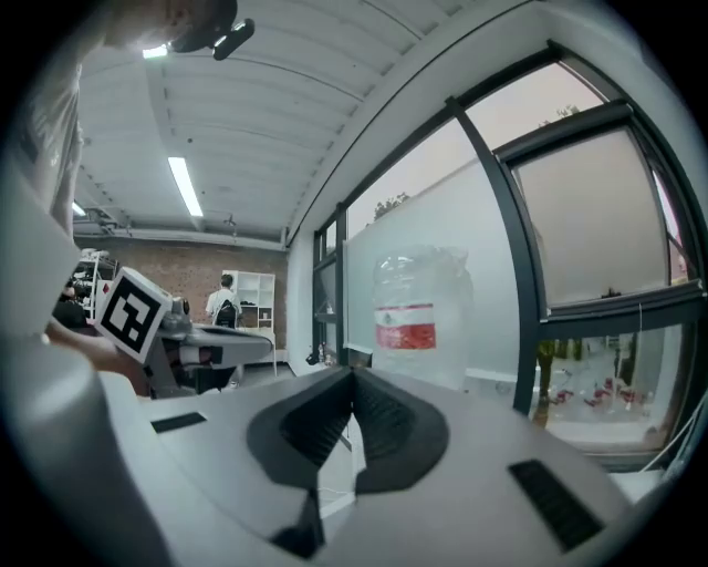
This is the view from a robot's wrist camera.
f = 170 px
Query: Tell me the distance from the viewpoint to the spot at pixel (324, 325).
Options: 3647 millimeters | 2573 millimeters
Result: 2573 millimeters
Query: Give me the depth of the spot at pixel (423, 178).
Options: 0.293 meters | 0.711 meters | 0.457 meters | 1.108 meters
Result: 1.108 meters
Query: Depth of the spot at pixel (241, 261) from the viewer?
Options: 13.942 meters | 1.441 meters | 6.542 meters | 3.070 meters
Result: 3.070 meters
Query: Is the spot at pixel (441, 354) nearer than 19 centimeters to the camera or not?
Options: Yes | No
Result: No
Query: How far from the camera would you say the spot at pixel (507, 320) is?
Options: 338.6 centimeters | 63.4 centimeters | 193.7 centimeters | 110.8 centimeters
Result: 63.4 centimeters
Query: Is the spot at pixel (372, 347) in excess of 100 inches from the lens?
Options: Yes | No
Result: No
